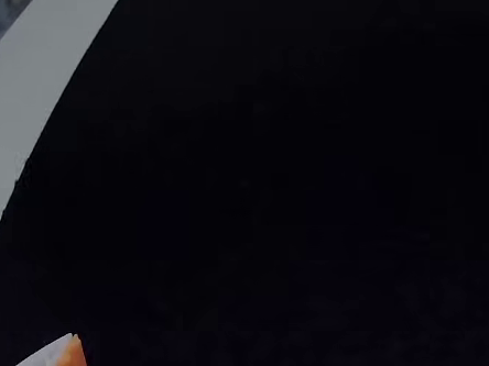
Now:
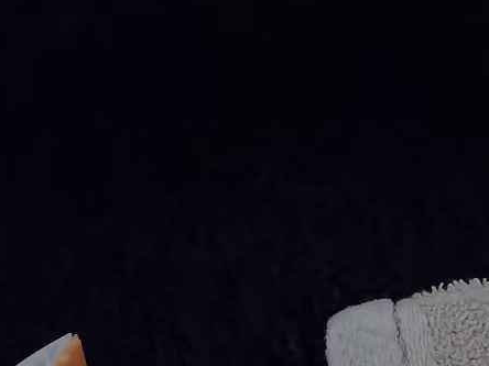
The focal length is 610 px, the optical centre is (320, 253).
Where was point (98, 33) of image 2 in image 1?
[184, 238]
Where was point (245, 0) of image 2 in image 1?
[319, 209]
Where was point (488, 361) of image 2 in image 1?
out of view
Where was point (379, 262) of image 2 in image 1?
out of view
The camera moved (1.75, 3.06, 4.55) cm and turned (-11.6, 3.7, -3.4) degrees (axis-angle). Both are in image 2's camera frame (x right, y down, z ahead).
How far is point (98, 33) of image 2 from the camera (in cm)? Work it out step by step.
In image 1: (184, 238)
Lens distortion: too large to triangulate
Depth by eye ≈ 25.6 cm
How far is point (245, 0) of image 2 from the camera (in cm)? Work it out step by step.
In image 1: (319, 209)
Lens distortion: too large to triangulate
Depth by eye ≈ 25.3 cm
